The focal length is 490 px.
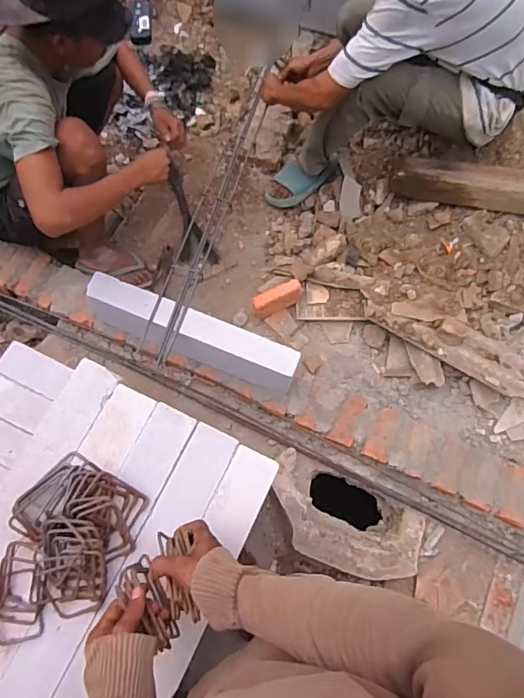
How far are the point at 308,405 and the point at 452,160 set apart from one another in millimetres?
871

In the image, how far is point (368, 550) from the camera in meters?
1.309

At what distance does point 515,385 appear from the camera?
56.27 inches

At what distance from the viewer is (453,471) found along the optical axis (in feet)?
4.481

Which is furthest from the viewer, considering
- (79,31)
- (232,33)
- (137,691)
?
(232,33)

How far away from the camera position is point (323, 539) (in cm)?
128.9

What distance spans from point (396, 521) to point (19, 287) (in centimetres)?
131.8

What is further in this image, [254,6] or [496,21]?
[254,6]

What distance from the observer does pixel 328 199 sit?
5.177 ft

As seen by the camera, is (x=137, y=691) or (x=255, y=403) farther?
(x=255, y=403)

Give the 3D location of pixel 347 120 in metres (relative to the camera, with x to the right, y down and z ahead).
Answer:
(0.230, -0.615, 1.306)

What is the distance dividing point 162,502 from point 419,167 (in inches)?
47.90

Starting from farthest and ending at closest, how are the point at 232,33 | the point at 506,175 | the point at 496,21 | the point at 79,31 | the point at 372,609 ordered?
the point at 232,33
the point at 506,175
the point at 496,21
the point at 79,31
the point at 372,609

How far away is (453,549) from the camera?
134.9 cm

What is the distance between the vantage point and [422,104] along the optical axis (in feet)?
4.088

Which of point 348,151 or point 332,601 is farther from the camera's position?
point 348,151

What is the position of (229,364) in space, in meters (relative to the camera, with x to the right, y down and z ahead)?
(-0.096, 0.045, 1.440)

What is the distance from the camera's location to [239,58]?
185.9cm

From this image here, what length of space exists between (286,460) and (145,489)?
676 mm

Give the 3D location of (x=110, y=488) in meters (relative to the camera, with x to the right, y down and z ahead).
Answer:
(-0.228, 0.210, 0.732)

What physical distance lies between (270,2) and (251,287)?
104.9 centimetres

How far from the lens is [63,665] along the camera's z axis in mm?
674

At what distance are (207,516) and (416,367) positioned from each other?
0.901 metres
